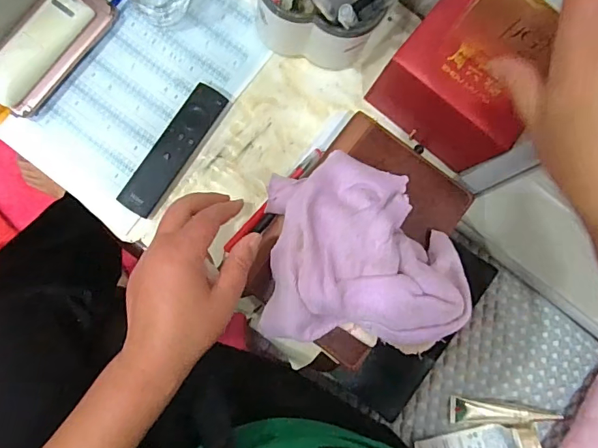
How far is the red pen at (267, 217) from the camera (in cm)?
46.7
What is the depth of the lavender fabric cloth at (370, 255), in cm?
39.7
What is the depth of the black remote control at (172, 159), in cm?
46.9
